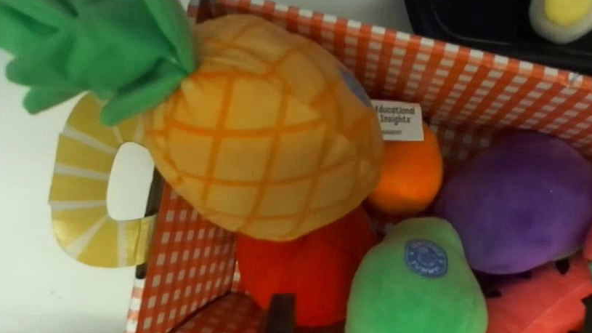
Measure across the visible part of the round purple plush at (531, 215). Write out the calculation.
Real span ≈ 6.6 cm
Endpoints: (487, 148), (559, 257)
Apparent span = √((559 − 487)² + (257 − 148)²) = 131 px
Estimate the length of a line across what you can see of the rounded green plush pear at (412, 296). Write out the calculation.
Real span ≈ 5.8 cm
Endpoints: (349, 296), (483, 296)
Apparent span = 483 − 349 = 134 px
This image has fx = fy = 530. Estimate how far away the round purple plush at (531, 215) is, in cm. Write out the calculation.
Distance = focal length × real span ÷ apparent span = 530 × 6.6 ÷ 131 = 26.7 cm
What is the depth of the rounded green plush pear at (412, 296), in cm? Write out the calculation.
Distance = focal length × real span ÷ apparent span = 530 × 5.8 ÷ 134 = 22.9 cm
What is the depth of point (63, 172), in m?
0.223
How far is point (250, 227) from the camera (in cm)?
21.4
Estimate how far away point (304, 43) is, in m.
0.197
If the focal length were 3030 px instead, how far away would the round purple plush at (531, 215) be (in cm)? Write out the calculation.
Distance = focal length × real span ÷ apparent span = 3030 × 6.6 ÷ 131 = 152.7 cm
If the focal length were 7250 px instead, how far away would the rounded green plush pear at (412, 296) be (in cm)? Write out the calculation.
Distance = focal length × real span ÷ apparent span = 7250 × 5.8 ÷ 134 = 313.8 cm
